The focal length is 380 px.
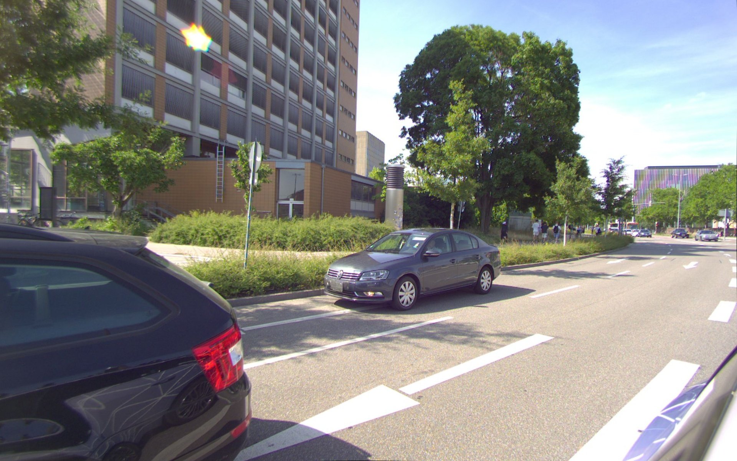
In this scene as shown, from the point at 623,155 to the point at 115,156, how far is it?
34.6 meters

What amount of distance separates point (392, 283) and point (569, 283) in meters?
6.48

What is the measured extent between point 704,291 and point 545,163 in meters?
21.1

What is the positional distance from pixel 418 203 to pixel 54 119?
118 feet

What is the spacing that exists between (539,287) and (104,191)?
27708mm

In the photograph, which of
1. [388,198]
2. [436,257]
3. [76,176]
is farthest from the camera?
[76,176]

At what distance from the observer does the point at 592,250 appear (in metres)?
22.2

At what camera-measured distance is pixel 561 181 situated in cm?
2026

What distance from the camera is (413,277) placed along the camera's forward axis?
7.07 metres

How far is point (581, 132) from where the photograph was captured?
102 ft

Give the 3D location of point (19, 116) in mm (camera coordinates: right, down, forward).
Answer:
(-4719, -1444, 5216)

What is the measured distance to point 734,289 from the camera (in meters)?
9.73

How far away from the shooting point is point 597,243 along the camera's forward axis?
932 inches

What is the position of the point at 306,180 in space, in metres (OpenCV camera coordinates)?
(-3.71, -2.84, 24.85)

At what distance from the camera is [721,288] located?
9.87m

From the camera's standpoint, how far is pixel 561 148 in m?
31.2

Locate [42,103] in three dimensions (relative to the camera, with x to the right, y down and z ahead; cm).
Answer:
(-444, -163, 527)

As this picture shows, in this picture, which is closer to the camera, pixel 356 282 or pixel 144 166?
pixel 356 282

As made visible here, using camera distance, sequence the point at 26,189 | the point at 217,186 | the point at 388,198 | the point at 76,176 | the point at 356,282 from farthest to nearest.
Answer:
1. the point at 26,189
2. the point at 217,186
3. the point at 76,176
4. the point at 388,198
5. the point at 356,282

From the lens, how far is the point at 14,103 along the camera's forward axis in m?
5.19

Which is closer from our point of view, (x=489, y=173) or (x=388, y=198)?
(x=388, y=198)

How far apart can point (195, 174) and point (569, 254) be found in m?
24.0

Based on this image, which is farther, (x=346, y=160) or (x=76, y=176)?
(x=346, y=160)
